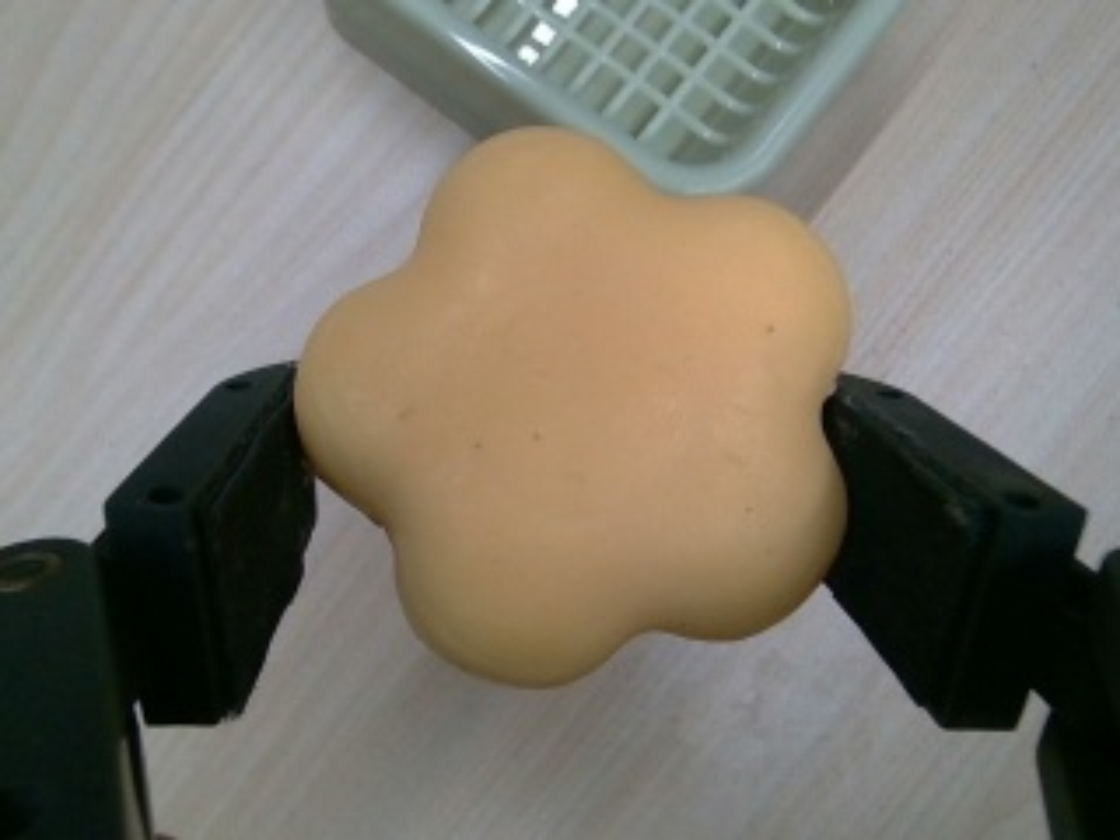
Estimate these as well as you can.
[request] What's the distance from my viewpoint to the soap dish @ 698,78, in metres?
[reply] 0.171 m
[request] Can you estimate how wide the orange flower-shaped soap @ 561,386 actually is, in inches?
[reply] 2.3 in
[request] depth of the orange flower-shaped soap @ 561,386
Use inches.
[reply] 3.2 in
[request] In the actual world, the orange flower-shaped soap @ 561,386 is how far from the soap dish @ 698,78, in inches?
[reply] 4.8 in
